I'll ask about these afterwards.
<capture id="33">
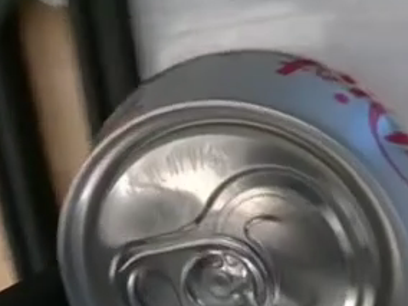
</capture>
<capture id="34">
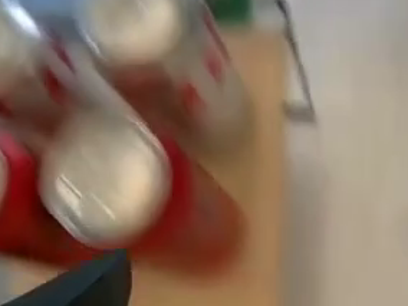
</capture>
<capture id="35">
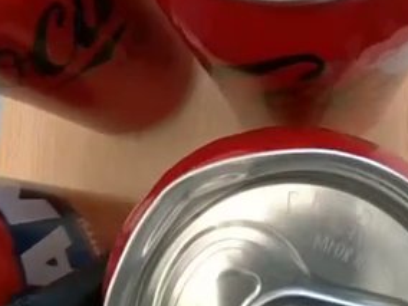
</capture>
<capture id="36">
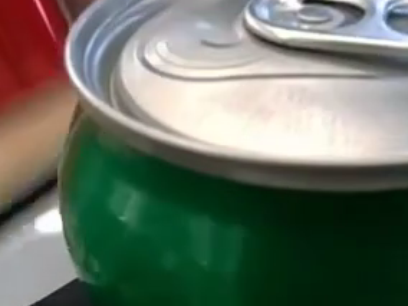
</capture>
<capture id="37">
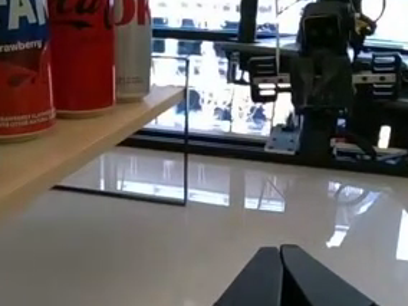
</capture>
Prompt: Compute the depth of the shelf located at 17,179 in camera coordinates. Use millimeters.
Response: approx. 256 millimeters

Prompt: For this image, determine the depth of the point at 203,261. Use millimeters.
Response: approx. 458 millimeters

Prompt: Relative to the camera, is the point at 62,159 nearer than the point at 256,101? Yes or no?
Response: yes

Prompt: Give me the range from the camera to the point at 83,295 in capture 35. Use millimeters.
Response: approx. 79 millimeters

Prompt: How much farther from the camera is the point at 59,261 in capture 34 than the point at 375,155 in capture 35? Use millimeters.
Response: 187 millimeters

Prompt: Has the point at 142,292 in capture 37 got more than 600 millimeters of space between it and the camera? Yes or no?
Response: no

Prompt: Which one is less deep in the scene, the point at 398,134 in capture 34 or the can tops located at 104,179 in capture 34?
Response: the can tops located at 104,179 in capture 34

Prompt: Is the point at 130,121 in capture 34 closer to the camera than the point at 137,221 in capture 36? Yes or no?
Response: no

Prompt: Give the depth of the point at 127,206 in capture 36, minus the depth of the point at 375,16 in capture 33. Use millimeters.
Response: -103 millimeters

